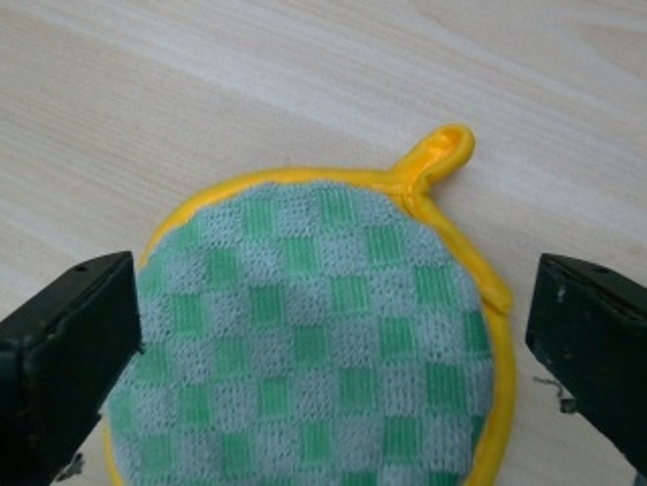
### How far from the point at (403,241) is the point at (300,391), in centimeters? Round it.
5 cm.

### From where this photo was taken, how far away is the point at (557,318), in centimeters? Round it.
9 cm.

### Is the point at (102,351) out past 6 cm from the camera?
Yes.

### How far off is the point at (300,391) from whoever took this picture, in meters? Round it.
0.11 m.

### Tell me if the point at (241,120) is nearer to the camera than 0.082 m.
No.

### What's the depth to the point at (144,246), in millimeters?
153 mm.

